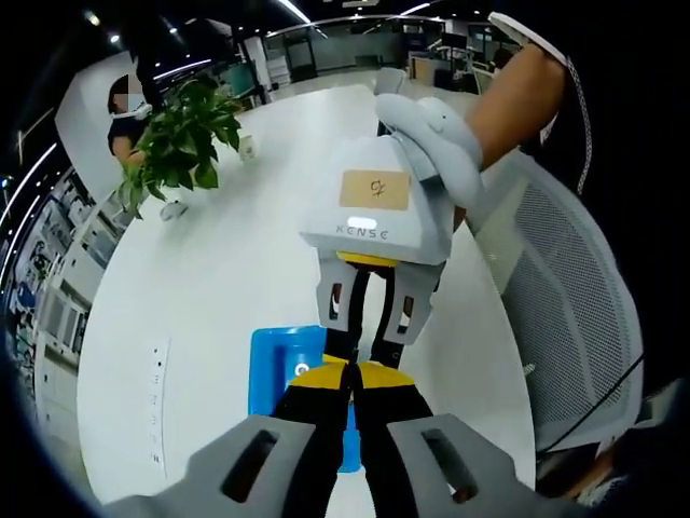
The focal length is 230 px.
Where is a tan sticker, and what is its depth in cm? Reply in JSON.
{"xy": [364, 189], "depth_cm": 7.9}
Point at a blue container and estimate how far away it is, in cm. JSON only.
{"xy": [288, 351], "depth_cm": 28.1}
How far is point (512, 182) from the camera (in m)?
0.281
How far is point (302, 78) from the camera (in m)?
4.665
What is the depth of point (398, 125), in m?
0.077
